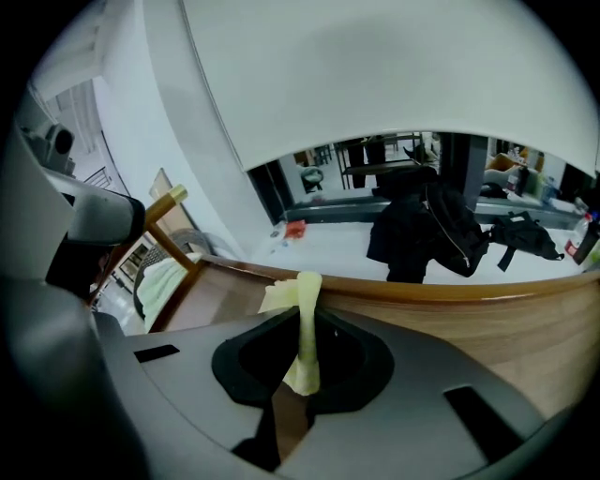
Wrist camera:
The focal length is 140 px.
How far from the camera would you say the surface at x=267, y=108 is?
Estimated at 0.369 metres.
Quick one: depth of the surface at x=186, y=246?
I'd estimate 0.631 metres.
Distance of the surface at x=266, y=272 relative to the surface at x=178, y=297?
I get 0.183 metres.
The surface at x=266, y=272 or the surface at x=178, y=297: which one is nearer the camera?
The surface at x=266, y=272 is nearer.
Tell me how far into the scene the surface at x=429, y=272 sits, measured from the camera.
About 0.340 metres from the camera.
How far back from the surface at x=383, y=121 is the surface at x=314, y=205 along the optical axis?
0.513 metres more distance.
